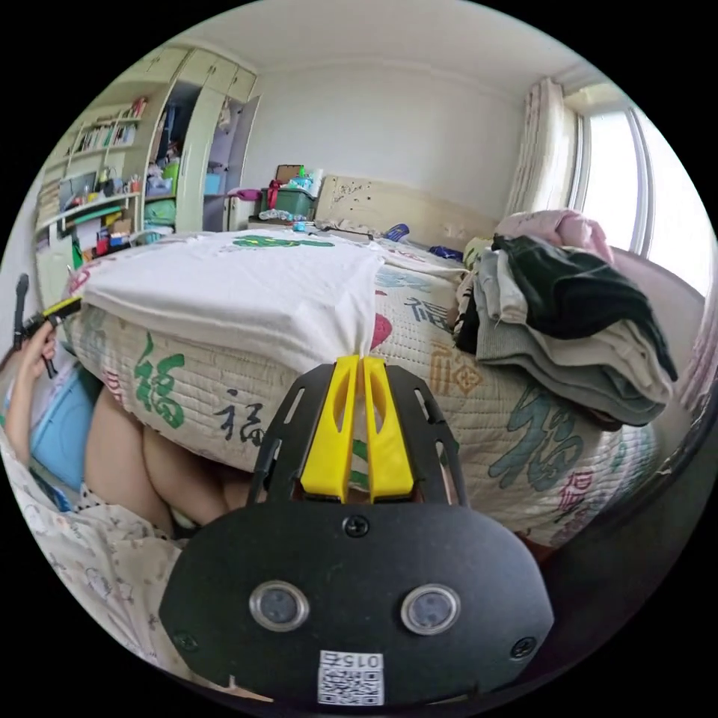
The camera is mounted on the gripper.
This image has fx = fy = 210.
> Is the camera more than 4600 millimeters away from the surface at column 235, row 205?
no
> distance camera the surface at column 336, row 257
about 449 millimeters
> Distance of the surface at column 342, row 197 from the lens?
about 2156 millimeters
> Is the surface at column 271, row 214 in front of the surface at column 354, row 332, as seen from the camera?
no
